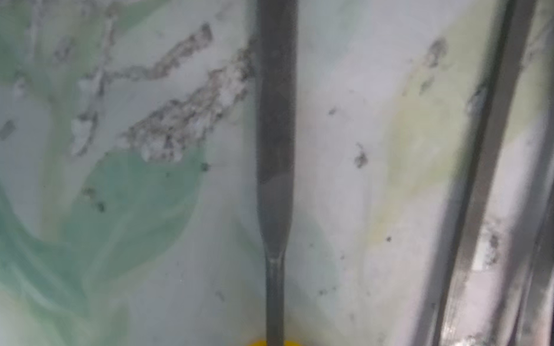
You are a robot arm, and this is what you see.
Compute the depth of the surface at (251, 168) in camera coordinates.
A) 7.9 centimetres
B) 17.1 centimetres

A

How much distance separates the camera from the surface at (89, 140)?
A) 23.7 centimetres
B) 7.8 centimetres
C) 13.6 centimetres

B

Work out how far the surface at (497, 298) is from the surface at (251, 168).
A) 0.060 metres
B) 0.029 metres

A

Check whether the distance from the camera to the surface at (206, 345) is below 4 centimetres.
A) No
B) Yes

A

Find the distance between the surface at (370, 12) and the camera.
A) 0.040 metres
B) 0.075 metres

B

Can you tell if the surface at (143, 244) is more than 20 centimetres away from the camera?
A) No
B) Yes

A

